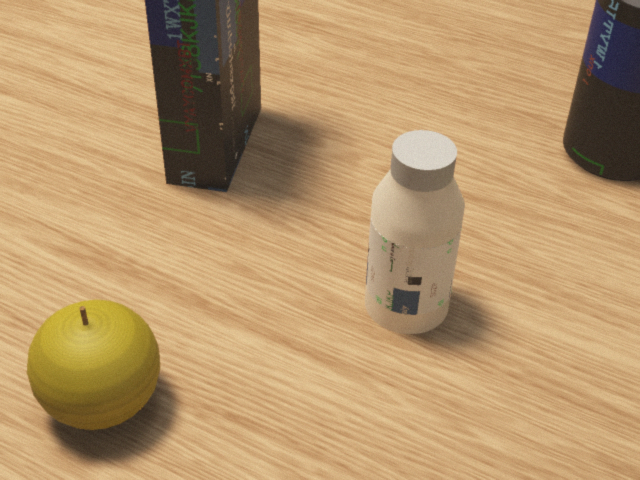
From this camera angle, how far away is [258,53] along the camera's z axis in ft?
1.991

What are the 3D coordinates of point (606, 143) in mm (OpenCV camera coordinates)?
(172, -58, 573)

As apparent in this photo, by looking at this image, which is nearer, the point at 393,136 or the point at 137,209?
the point at 137,209

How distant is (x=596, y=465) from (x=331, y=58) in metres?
0.361

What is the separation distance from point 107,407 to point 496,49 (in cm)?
41.8

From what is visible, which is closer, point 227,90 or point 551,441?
point 551,441

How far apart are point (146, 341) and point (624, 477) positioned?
0.742ft

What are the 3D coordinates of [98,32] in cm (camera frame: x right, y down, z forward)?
(-16.4, -15.4, 70.7)

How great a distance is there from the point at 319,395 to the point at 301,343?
34mm

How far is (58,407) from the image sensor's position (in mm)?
419

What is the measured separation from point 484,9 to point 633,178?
0.727ft

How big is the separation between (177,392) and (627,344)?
0.231 m

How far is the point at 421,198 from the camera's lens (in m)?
0.442

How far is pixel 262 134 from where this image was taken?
620 mm

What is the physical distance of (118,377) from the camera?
418 mm

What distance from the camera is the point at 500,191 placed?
58.2 cm

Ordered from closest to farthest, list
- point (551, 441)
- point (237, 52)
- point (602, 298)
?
1. point (551, 441)
2. point (602, 298)
3. point (237, 52)

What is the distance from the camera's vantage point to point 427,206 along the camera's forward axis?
0.443 m

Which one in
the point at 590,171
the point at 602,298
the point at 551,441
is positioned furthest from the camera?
the point at 590,171

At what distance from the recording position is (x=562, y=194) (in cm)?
58.1

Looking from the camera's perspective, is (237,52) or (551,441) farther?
(237,52)

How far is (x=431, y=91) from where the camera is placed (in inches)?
25.96

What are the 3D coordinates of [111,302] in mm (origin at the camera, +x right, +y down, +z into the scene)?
(-97, 29, 442)
